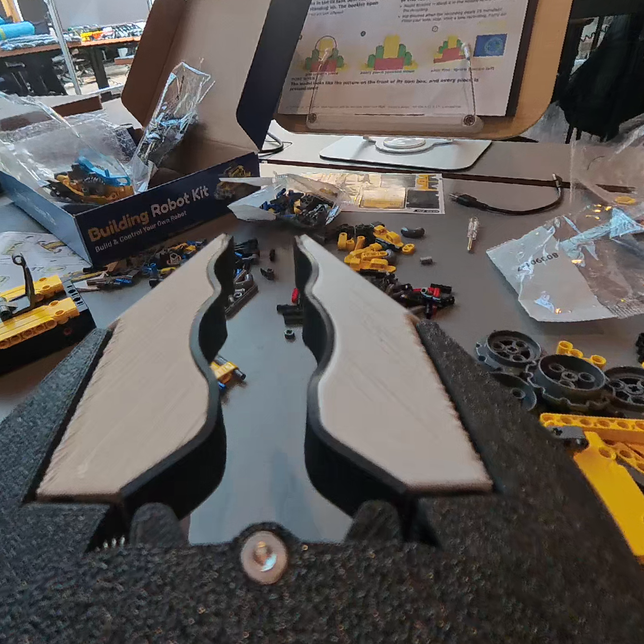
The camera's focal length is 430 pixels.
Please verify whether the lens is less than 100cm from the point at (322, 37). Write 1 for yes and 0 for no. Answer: 1
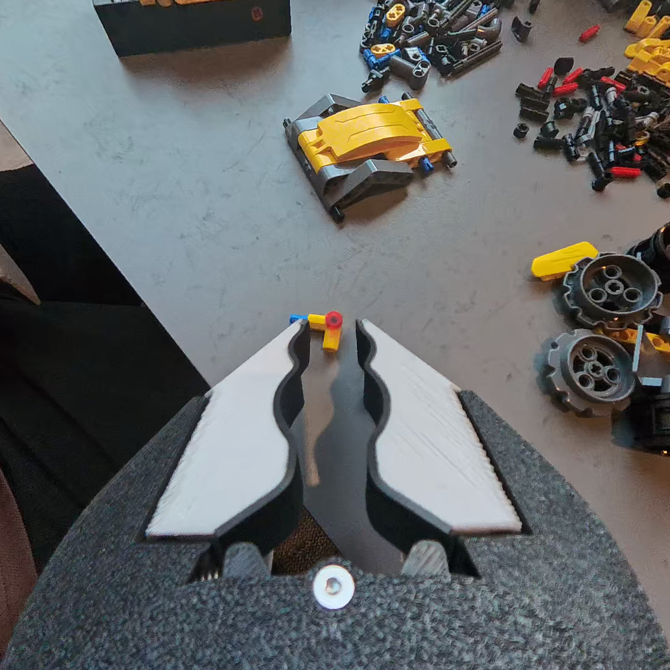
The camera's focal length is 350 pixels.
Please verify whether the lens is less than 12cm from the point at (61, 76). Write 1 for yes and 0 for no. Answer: 0
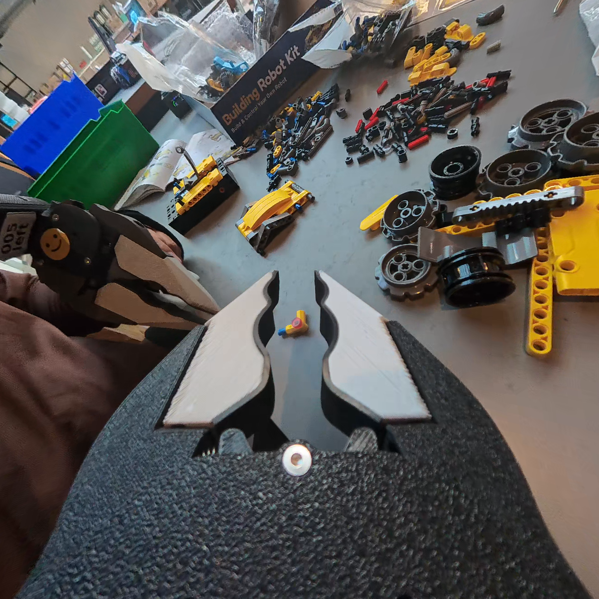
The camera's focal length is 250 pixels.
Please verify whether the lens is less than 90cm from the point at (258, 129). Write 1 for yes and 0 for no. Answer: 1
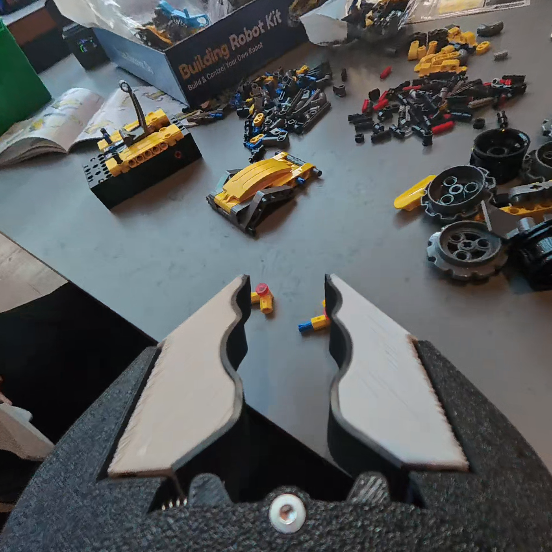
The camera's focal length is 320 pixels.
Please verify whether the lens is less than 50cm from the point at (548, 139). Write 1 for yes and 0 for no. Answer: 1
